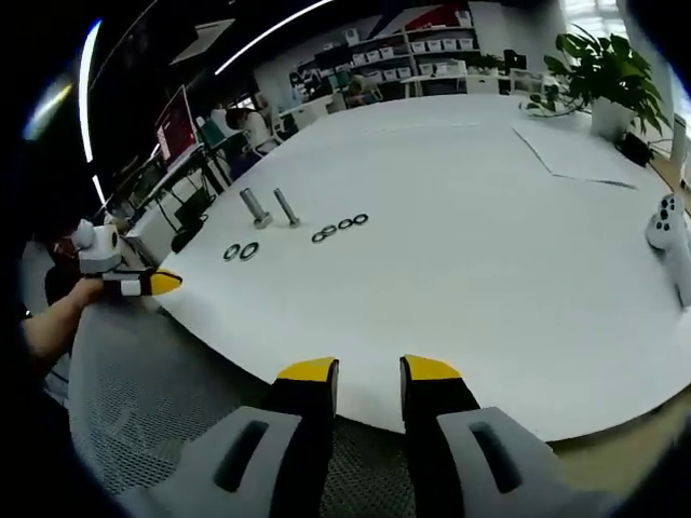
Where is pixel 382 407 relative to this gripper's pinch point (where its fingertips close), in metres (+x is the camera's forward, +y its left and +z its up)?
(0.001, -0.005, -0.045)

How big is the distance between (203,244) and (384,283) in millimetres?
409

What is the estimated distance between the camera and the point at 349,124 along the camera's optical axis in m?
0.711

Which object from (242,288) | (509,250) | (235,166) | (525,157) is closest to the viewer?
(509,250)

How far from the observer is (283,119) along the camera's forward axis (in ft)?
10.775

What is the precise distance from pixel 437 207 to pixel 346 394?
0.217 metres

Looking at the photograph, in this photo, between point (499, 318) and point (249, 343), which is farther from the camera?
point (249, 343)

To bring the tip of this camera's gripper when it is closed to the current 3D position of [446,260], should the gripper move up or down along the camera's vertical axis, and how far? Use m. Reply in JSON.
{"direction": "up", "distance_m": 0.053}

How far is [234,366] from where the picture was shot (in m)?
0.187

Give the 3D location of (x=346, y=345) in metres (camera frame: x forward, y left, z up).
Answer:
(0.170, 0.010, -0.069)

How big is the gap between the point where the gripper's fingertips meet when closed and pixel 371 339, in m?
0.041

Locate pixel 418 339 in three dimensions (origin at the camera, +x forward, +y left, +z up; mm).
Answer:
(157, -44, -60)

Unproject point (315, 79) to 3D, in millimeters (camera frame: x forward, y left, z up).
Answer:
(3707, 912, 3839)

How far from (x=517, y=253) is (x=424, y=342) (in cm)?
12.3

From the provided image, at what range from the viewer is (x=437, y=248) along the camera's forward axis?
210 millimetres

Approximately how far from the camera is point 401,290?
191mm

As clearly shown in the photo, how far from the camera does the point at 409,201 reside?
0.907ft

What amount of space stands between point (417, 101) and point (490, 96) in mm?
344

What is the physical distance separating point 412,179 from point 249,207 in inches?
9.94

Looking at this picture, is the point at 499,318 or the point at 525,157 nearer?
the point at 499,318

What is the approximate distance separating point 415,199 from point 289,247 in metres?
0.171

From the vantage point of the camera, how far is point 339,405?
137 millimetres

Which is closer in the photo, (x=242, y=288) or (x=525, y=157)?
(x=242, y=288)

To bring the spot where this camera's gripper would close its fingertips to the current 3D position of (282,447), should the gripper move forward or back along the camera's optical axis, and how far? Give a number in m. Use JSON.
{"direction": "back", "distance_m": 0.087}

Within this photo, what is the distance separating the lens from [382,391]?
0.450ft

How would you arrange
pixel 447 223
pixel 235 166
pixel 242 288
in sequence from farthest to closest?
pixel 235 166 → pixel 242 288 → pixel 447 223

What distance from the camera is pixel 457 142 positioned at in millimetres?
371
